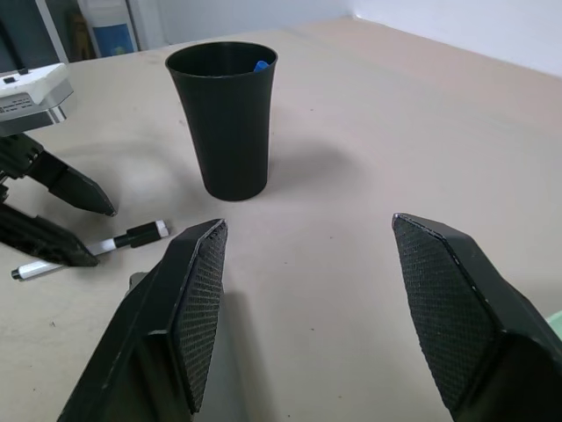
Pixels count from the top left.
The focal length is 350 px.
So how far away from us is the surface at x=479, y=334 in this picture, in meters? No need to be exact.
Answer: 0.06 m
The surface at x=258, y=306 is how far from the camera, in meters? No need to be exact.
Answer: 0.22 m
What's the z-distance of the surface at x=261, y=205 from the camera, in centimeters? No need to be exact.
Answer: 30 cm
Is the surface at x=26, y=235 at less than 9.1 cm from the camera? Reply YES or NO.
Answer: NO
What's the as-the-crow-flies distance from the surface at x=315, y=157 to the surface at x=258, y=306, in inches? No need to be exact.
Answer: 7 in
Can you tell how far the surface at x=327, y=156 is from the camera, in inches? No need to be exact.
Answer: 14 in
